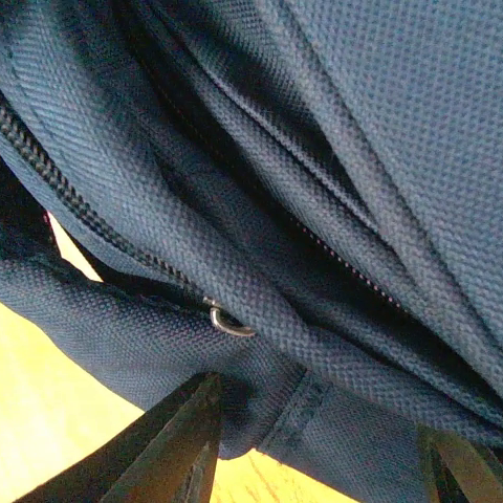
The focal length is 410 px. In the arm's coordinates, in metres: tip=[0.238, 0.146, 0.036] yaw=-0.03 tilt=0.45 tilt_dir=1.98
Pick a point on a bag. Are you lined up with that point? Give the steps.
Bag: at (368, 212)
Spot straight below the gripper: (318, 396)
Error right in the picture ~ 0.014 m
Error up in the picture ~ 0.041 m
Picture right, in the arm's axes = (cos(yaw), sin(yaw)) = (cos(-0.03), sin(-0.03)) = (1.000, -0.030)
Picture up, in the arm's axes = (-sin(yaw), cos(yaw)) = (0.030, 1.000)
Move = error right * picture right + error up * picture up = 0.014 * (1.000, -0.030) + 0.041 * (0.030, 1.000) = (0.015, 0.041) m
Target = tip + move = (0.238, 0.146) + (0.015, 0.041) = (0.253, 0.187) m
Length of the move = sqrt(0.015**2 + 0.041**2) = 0.044 m
Lined up (within 0.02 m)? 0.044 >= 0.02, so no
